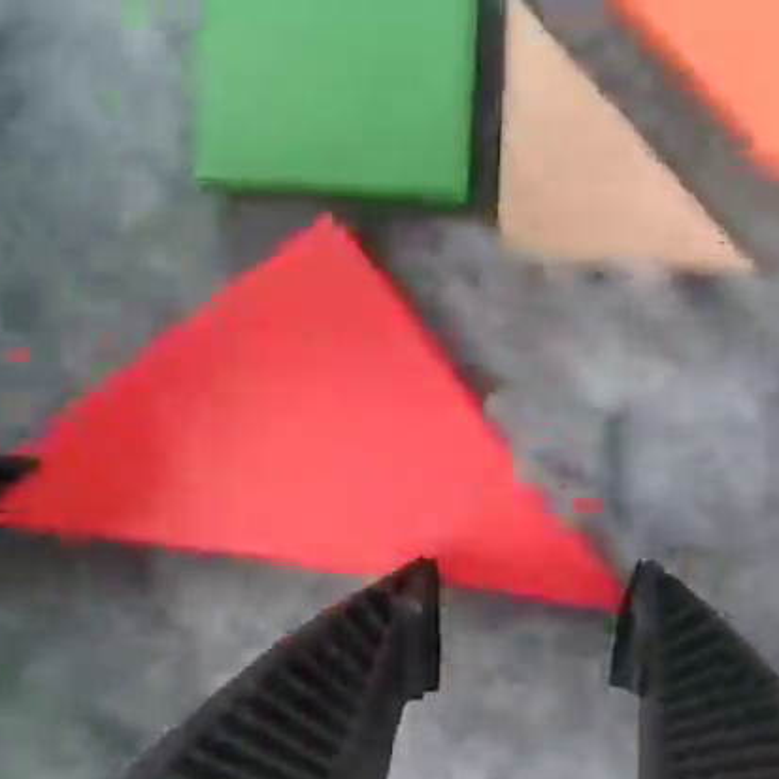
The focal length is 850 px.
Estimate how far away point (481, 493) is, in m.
0.121
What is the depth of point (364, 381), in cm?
11.6
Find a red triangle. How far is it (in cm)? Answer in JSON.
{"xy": [300, 429], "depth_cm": 11.7}
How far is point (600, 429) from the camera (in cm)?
12.5
